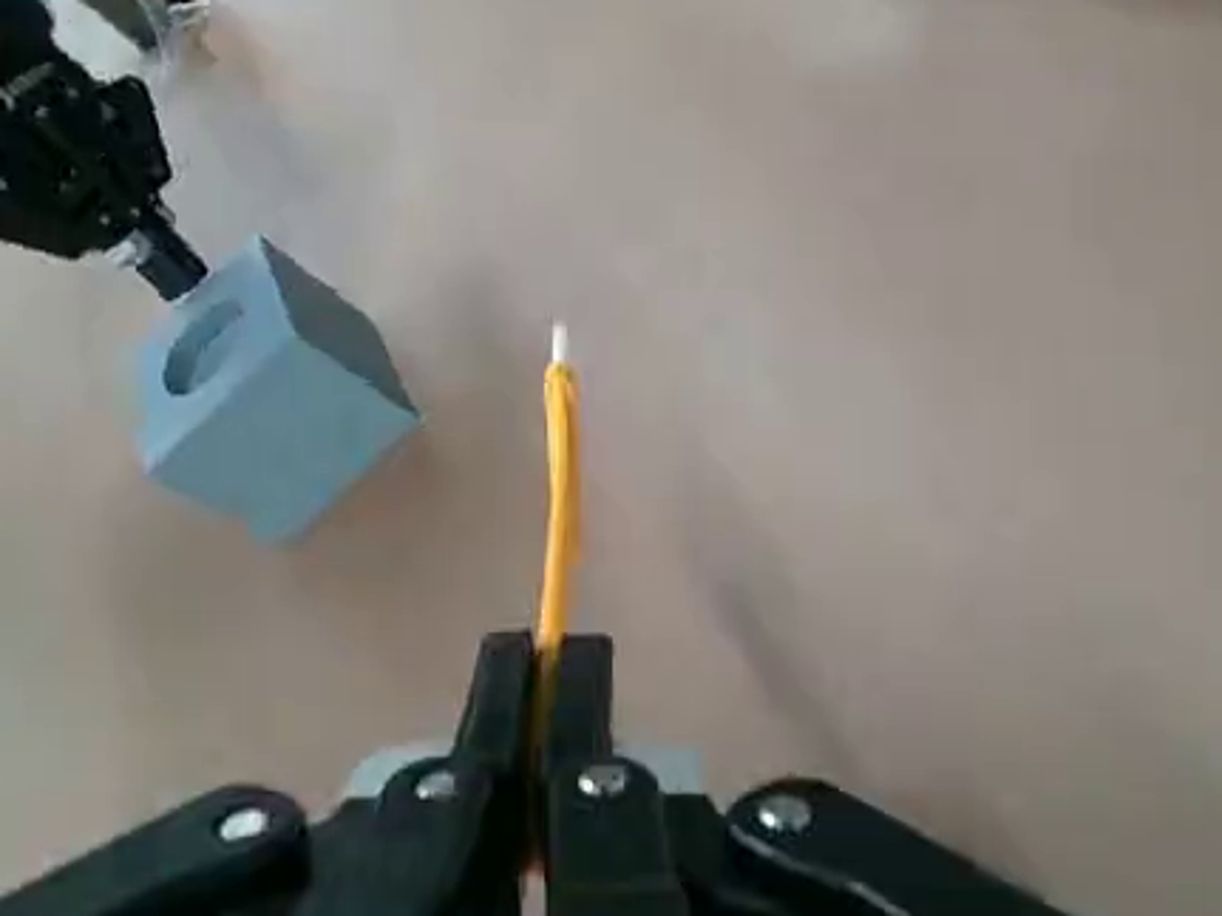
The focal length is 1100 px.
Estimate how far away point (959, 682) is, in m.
0.304
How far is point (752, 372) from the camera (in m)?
0.409
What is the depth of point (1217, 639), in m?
0.275
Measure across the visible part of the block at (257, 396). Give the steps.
Physical size ~ 11.8 cm
Endpoints: (171, 307), (347, 488)
Size in the image = sqrt((347 - 171)**2 + (488 - 307)**2) = 252 px
